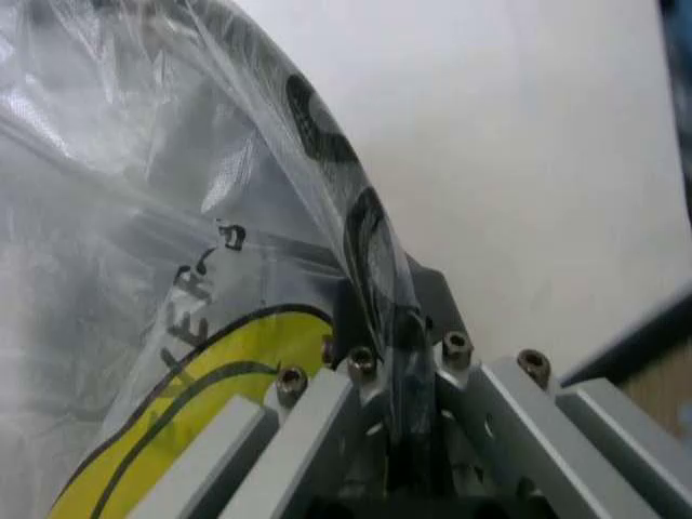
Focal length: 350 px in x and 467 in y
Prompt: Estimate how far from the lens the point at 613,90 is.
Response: 34.0 centimeters

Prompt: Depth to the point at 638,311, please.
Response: 41.8 centimeters

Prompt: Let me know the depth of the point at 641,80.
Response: 34.0 centimeters

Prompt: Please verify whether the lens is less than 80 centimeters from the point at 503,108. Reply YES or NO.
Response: YES

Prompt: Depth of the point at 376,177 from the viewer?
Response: 33.9 centimeters

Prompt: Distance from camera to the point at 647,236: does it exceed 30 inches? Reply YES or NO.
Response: NO

